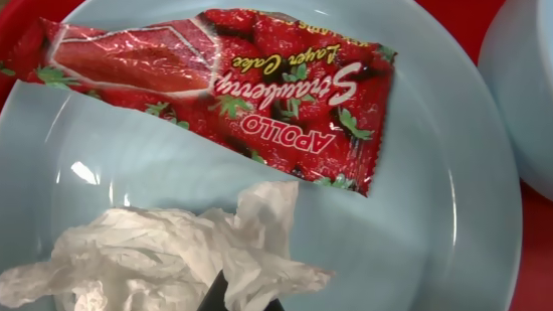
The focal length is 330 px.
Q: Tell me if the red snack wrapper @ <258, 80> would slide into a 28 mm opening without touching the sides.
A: No.
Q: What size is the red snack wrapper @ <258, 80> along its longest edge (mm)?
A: 132 mm or so.
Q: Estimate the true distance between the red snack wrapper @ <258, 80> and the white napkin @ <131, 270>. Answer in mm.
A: I'd say 84 mm.
